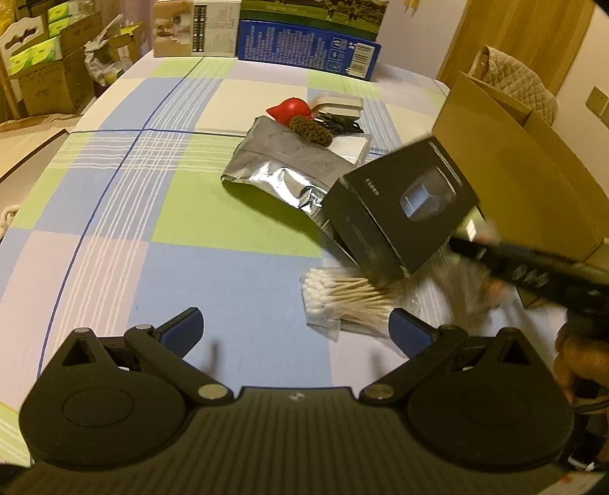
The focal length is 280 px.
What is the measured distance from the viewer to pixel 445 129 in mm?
380

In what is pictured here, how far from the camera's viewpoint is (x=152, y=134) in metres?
0.298

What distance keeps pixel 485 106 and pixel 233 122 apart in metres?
0.335

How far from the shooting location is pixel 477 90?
293 mm

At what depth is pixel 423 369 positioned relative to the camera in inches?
2.60

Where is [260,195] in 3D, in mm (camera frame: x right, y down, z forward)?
(-34, -43, 264)

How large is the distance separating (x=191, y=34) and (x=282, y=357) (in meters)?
0.570

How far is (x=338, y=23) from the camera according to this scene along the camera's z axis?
1.346ft

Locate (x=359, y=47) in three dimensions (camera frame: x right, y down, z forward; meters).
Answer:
(0.122, -0.373, 0.443)

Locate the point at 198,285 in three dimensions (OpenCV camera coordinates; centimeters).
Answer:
(-7.3, 3.3, 20.0)

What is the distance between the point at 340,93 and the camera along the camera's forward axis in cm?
44.0

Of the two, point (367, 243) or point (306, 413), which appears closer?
point (306, 413)

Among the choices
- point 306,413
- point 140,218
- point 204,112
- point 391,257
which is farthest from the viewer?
point 204,112

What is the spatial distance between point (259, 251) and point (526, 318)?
0.296m

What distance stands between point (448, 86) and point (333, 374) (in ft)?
2.758

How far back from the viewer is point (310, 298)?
19.0cm

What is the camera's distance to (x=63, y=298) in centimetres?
16.5

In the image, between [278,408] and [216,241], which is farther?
[216,241]

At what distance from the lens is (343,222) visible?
0.184m

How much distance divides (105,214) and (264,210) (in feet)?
0.502

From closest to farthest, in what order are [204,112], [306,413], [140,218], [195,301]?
1. [306,413]
2. [195,301]
3. [140,218]
4. [204,112]

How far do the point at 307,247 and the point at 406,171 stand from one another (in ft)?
0.334

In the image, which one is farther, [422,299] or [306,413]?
[422,299]
